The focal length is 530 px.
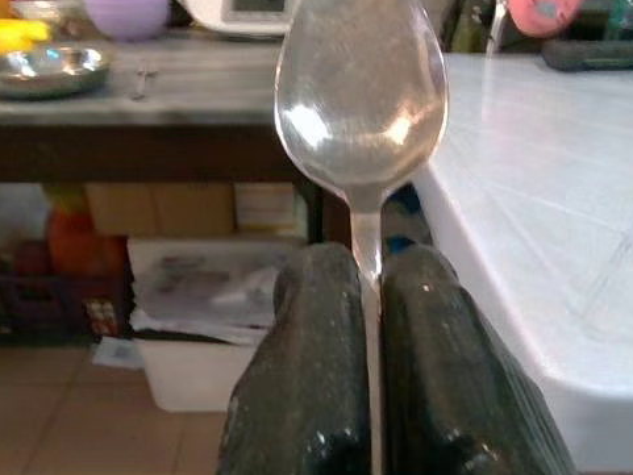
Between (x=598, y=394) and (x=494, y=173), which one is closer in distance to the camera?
(x=598, y=394)

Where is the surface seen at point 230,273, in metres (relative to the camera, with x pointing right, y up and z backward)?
(-0.176, -0.072, -1.085)

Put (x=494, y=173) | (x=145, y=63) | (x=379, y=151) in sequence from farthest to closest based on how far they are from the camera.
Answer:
(x=145, y=63), (x=494, y=173), (x=379, y=151)

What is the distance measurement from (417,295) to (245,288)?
3.171ft

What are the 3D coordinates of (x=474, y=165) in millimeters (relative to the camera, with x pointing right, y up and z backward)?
(120, 55, -407)

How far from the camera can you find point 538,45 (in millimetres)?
838

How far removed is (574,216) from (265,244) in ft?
2.73

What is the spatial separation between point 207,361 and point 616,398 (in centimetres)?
89.3

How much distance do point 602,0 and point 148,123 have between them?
2.341 feet

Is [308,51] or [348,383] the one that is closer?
[348,383]

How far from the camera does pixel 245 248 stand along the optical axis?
1.11m

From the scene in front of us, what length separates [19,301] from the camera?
1.22 metres

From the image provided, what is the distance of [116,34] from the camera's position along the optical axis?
0.88 m

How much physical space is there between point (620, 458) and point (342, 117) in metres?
0.17

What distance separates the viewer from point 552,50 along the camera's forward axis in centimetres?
73.9

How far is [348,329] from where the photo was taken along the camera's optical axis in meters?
0.07

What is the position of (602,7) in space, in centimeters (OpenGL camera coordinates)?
(44.0, 35.5, -82.2)

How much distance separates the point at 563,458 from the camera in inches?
2.38

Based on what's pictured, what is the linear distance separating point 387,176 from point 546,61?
0.75 meters

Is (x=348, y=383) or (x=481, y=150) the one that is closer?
(x=348, y=383)

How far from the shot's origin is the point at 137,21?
2.847 ft

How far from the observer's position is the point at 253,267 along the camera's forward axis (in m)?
1.09

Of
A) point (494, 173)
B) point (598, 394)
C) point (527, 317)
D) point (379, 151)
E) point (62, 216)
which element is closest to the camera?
point (379, 151)
